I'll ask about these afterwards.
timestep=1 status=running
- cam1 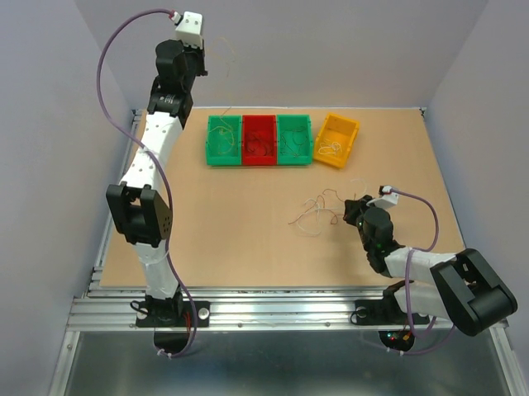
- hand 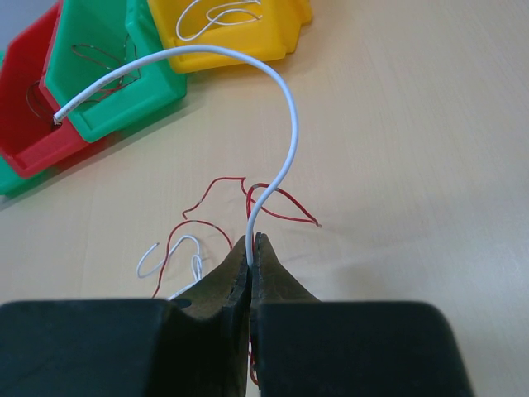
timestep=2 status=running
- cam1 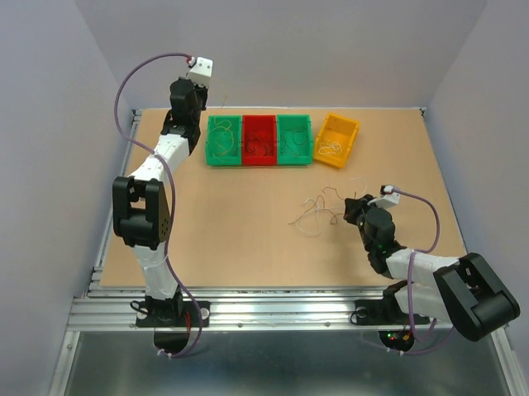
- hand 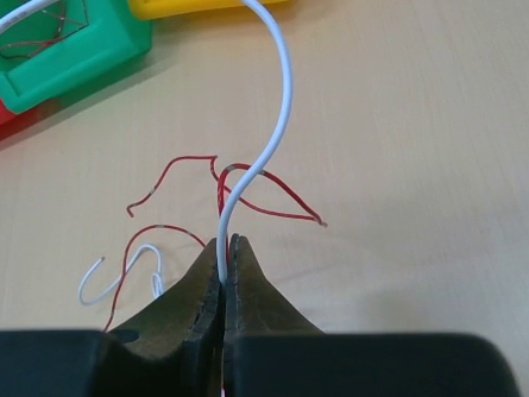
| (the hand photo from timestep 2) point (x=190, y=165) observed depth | 27.6 centimetres. |
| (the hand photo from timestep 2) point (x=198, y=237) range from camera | 25.4 centimetres. |
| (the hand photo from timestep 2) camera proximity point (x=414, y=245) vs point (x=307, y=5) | Point (x=414, y=245). |
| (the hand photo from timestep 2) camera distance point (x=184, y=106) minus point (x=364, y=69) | 5.4 centimetres. |
